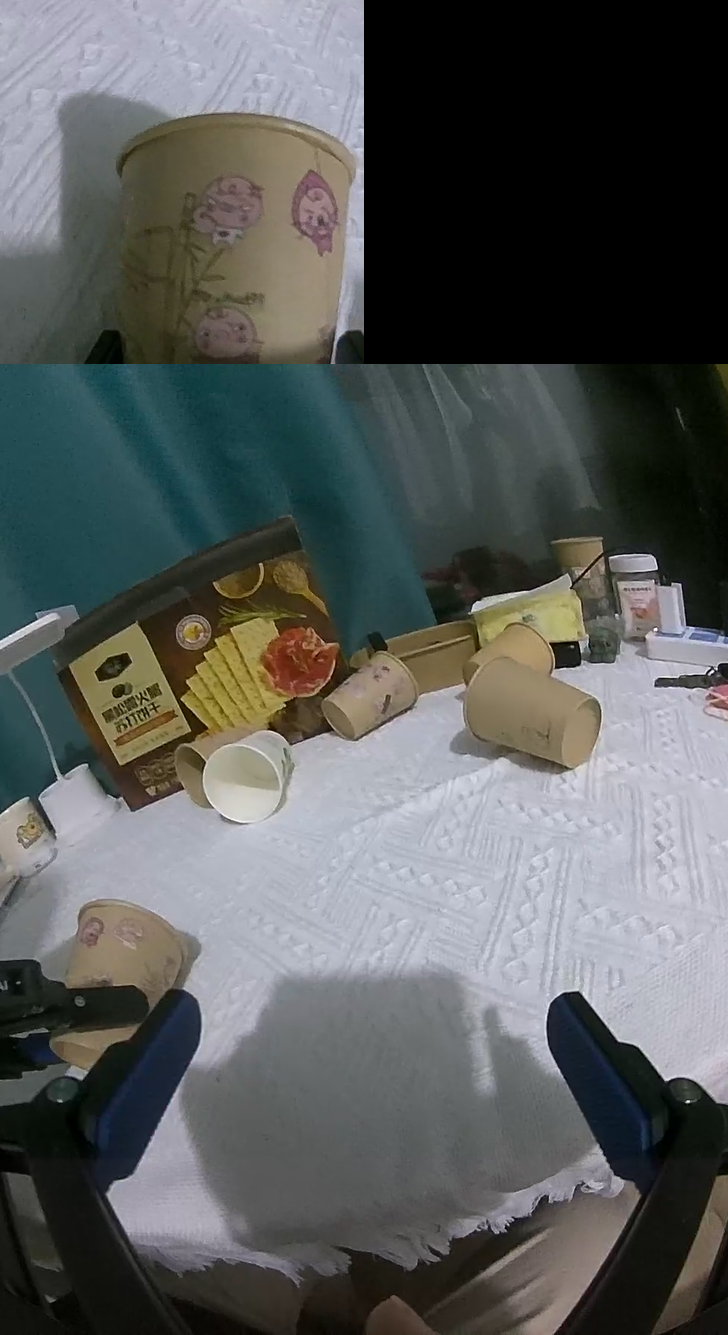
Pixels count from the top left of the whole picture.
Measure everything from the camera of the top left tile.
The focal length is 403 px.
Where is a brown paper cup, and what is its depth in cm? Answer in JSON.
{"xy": [235, 292], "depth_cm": 8.6}
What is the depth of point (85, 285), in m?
0.127
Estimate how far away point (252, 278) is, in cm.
8.7
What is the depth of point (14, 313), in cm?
11.2
